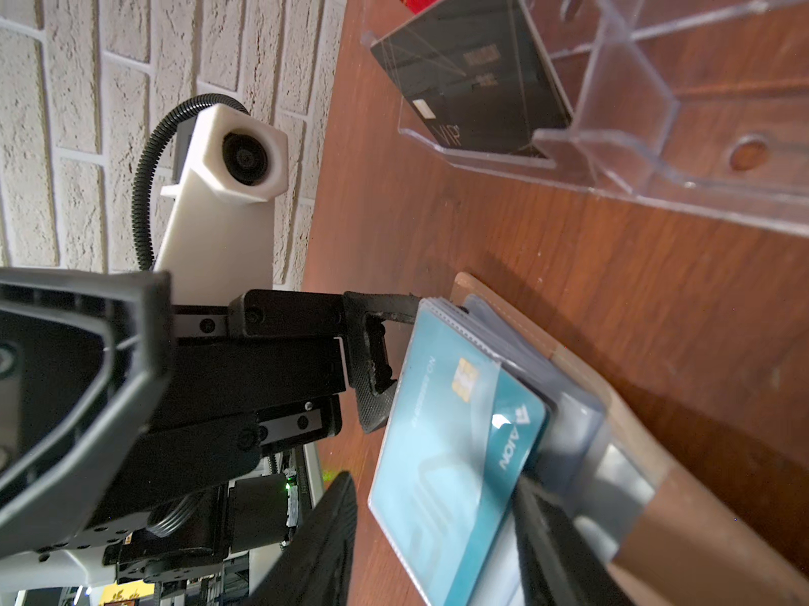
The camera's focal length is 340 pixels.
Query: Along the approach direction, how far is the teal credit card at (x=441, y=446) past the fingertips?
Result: Roughly 0.6 in.
